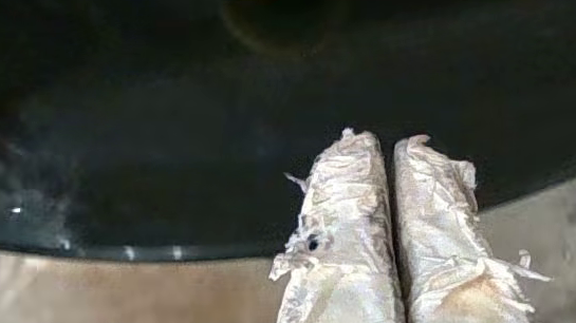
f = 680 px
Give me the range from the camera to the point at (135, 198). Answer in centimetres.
29.2 cm

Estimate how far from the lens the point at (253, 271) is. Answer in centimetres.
71.5 cm

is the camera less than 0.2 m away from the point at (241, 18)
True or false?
false

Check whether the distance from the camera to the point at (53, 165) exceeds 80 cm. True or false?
false

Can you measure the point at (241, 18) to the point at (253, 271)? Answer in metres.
0.442 m

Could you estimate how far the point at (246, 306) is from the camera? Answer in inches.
27.7 in

